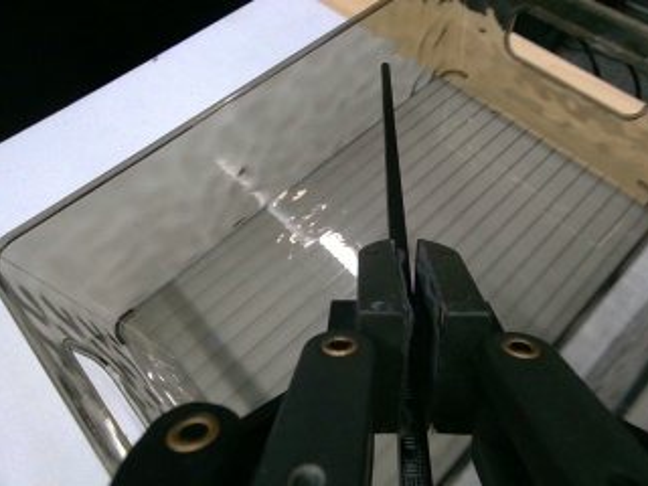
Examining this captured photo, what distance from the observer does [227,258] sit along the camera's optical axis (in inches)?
9.18

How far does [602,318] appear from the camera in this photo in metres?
0.193

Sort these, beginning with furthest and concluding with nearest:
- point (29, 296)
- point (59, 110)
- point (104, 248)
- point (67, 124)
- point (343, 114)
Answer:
point (59, 110) > point (67, 124) > point (343, 114) > point (104, 248) > point (29, 296)

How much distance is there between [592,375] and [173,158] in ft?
0.658

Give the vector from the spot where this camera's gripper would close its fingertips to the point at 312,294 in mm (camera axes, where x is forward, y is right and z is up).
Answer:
(106, -23, -19)

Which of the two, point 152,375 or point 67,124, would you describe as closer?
point 152,375

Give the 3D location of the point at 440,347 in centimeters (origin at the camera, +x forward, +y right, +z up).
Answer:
(6.9, 1.9, -1.7)

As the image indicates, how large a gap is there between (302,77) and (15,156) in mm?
198

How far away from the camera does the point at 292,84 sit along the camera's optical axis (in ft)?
0.674

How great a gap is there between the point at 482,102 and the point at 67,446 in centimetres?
28.2

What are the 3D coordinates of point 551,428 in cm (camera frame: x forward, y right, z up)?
(4.8, 2.6, -2.1)

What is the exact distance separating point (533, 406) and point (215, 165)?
0.179 metres

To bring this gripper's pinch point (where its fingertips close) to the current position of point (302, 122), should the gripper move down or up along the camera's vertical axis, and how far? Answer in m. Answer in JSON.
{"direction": "up", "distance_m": 0.068}

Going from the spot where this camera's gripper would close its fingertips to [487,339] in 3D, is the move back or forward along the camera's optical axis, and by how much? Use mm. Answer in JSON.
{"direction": "back", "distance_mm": 46}

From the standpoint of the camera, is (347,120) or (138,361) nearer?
(138,361)

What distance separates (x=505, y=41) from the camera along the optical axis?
0.242m

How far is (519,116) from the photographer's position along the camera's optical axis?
257mm

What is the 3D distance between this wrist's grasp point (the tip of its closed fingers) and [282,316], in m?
0.113

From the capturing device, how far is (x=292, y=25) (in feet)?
1.057

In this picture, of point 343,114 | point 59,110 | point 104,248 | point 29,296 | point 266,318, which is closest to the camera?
point 29,296

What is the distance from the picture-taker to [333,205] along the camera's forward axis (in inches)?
9.48

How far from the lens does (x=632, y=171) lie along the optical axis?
22.3 centimetres

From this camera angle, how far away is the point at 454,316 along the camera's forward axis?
67 millimetres

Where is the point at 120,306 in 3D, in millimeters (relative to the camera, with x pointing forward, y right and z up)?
(218, -96, -30)

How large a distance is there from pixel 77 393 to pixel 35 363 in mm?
107

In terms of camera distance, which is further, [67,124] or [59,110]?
[59,110]

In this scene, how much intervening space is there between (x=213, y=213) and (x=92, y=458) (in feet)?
0.387
